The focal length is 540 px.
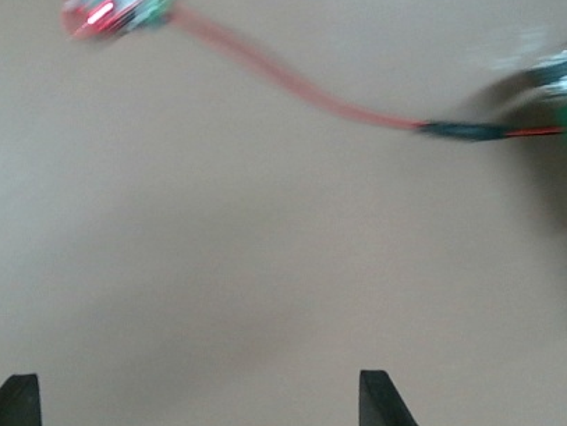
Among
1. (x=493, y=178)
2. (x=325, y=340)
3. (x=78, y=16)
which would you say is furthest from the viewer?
(x=325, y=340)

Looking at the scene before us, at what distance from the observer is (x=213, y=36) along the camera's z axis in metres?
0.361

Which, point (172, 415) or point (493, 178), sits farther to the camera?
point (172, 415)

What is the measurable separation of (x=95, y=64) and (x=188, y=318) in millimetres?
199

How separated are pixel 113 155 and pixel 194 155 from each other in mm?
59

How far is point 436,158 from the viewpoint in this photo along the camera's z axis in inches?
15.06

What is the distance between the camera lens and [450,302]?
0.409 m

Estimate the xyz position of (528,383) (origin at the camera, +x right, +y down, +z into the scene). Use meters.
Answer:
(0.181, 0.126, 0.424)

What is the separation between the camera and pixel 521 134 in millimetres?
377

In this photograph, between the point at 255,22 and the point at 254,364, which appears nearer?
the point at 255,22

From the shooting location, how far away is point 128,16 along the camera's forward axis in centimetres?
34.7

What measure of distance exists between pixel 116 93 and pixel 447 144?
23.4 centimetres

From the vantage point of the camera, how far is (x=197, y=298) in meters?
0.407

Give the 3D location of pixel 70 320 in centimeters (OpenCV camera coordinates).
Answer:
(-16.6, 8.4, 41.1)

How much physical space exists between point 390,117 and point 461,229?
95 millimetres

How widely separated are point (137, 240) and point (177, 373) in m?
0.111

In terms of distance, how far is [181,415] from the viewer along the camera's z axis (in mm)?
431

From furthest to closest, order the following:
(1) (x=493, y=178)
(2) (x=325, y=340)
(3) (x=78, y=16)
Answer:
(2) (x=325, y=340) > (1) (x=493, y=178) > (3) (x=78, y=16)

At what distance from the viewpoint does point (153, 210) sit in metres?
0.391

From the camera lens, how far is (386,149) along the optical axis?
38.1 cm

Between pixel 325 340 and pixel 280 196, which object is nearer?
pixel 280 196

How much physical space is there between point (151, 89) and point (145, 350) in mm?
199

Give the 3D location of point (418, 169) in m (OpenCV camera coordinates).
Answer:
(0.093, -0.031, 0.384)
